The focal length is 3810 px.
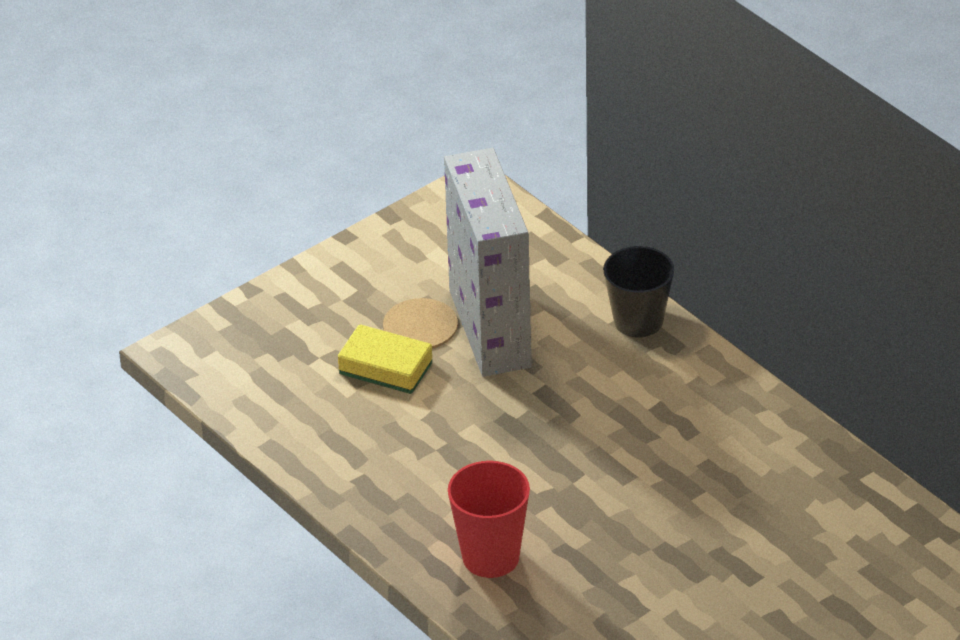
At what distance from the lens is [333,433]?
4250mm

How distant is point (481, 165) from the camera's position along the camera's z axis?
427.8 centimetres

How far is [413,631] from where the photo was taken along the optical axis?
4972 millimetres

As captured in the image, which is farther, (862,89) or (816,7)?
(816,7)

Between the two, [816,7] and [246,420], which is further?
[816,7]

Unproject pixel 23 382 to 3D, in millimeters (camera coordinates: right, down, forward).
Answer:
(-642, 88, 5352)

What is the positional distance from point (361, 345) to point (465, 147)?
4.720ft

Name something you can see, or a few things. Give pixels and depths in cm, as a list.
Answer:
- coaster (422, 321): 438.1 cm
- box (488, 261): 420.2 cm

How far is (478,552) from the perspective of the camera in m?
4.045

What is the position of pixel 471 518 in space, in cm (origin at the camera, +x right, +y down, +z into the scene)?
(-0.9, 20.9, 400.4)

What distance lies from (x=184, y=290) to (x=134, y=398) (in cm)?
23.5

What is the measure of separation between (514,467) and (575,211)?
1.584 m

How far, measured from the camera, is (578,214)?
5596 mm

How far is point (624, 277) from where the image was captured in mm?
4371

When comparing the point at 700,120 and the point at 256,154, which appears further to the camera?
the point at 256,154

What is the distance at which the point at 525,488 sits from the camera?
4040 millimetres

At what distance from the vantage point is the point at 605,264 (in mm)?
4333

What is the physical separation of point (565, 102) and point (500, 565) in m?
1.836
